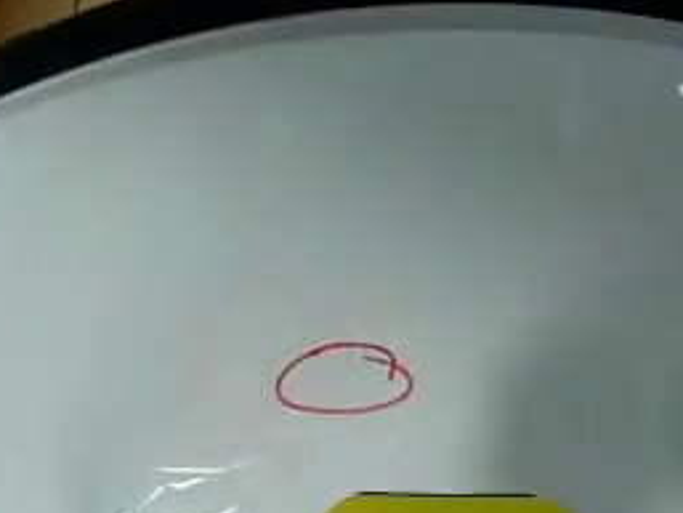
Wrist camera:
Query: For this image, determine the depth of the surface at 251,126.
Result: 0.229 metres
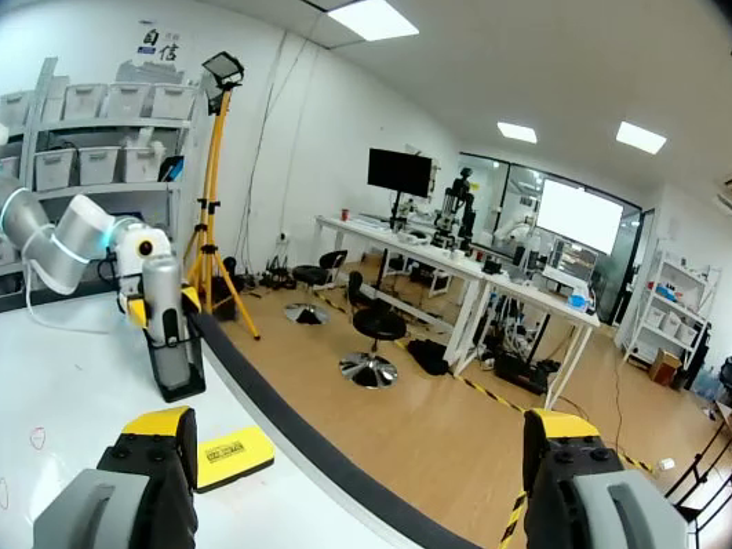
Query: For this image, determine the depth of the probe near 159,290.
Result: 0.270 metres
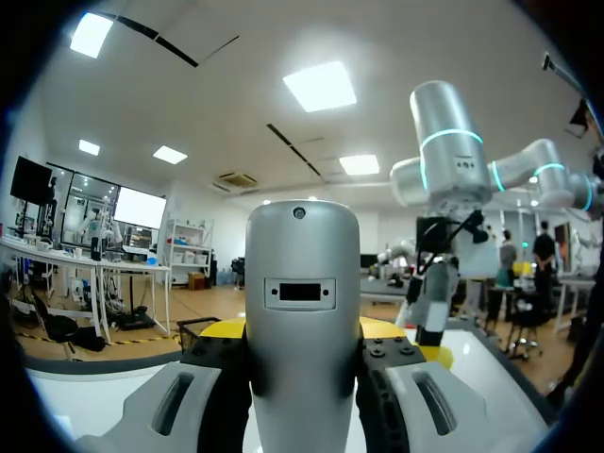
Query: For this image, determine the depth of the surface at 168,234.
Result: 3.930 metres
